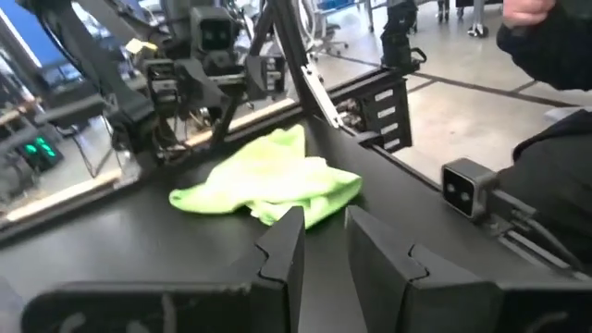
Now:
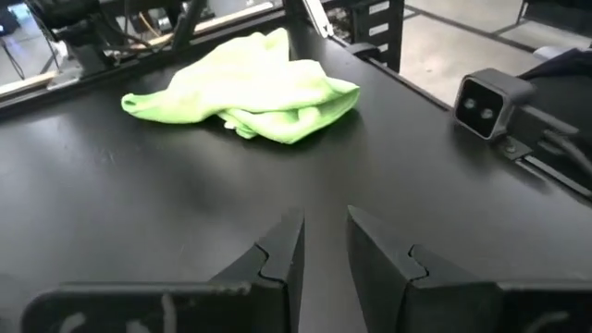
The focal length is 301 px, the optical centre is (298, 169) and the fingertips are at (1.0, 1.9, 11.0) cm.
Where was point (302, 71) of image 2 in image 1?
[312, 166]
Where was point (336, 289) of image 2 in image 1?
out of view
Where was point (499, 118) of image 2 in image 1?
[474, 201]
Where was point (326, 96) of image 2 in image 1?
[331, 187]
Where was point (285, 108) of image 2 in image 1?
[299, 198]
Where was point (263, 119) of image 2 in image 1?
[281, 209]
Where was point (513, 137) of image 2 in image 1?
[496, 214]
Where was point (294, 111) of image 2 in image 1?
[307, 201]
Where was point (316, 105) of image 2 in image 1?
[324, 194]
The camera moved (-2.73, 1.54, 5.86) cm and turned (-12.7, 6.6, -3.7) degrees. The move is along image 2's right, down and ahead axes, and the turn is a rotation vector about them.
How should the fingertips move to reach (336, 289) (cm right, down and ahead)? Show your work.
In image 1: out of view, so can't triangulate
Depth by eye ~ 19.1 cm
Right of the camera = (x - centre x) * depth / focal length = (336 - 298) * 19.1 / 301 = 2.4 cm
Down from the camera = (y - centre y) * depth / focal length = (289 - 169) * 19.1 / 301 = 7.6 cm
From the fingertips = (right, down, depth) - fingertips = (2.4, 7.6, 19.1) - (1.0, 1.9, 11.0) = (1.4, 5.7, 8.1) cm
Is that point where the fingertips would close? no
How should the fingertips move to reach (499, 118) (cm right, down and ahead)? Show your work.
In image 1: (474, 201)
Lens distortion: small
Without the rotation = (474, 201) rotated by (12.7, -6.6, 3.7) degrees = (430, 144)
Disparity in x = 430 - 499 = -69 px
Pixels from centre = 430 - 298 = 132 px
Depth = (focal length * move right - pixels from centre * move ahead) / disparity = (301 * (-2.73) - 132 * 5.86) / (-69) = (-821.73 - 773.52) / (-69) = -1595.25 / (-69) = 23.1 cm
Right of the camera ~ 15.6 cm
Down from the camera ~ -4.0 cm
From the fingertips = (right, down, depth) - fingertips = (15.6, -4.0, 23.1) - (1.0, 1.9, 11.0) = (14.6, -5.9, 12.1) cm
Is that point where the fingertips would close? no
